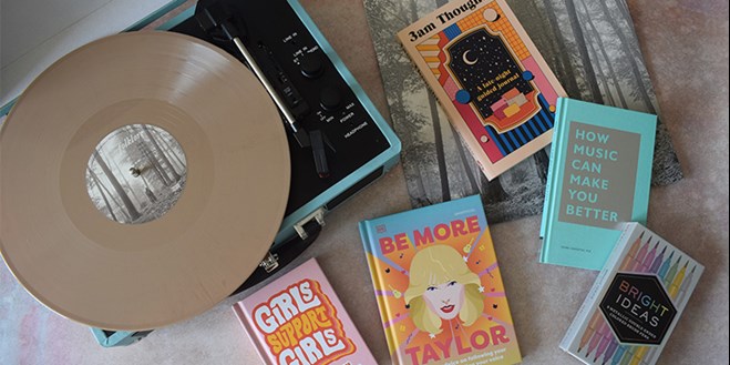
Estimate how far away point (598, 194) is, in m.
1.01
